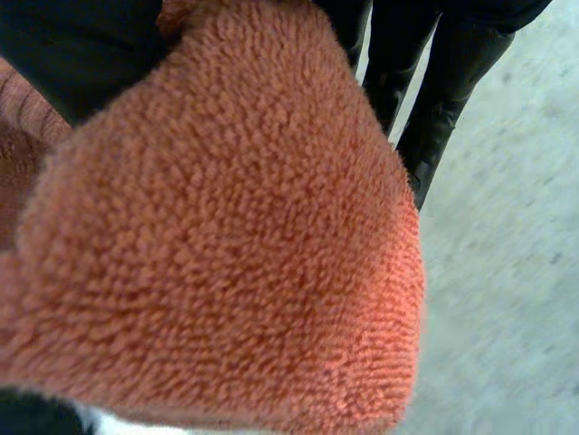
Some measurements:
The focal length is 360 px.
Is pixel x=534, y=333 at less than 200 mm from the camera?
No.
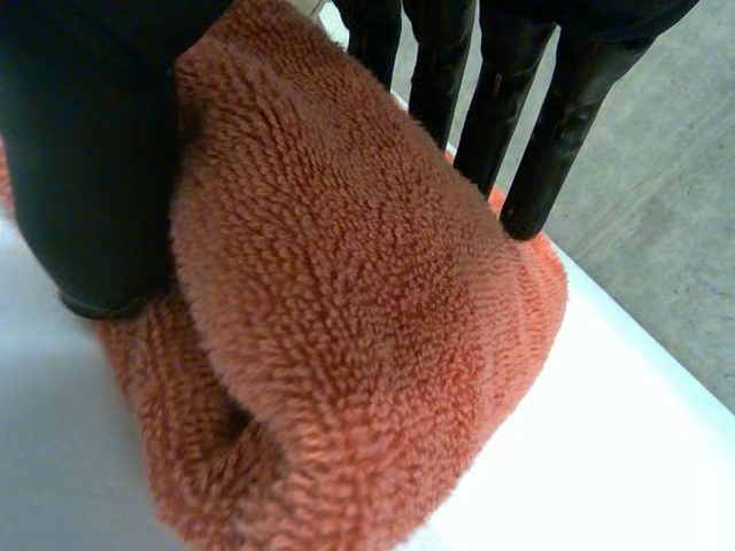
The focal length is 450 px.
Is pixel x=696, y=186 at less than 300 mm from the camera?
No.
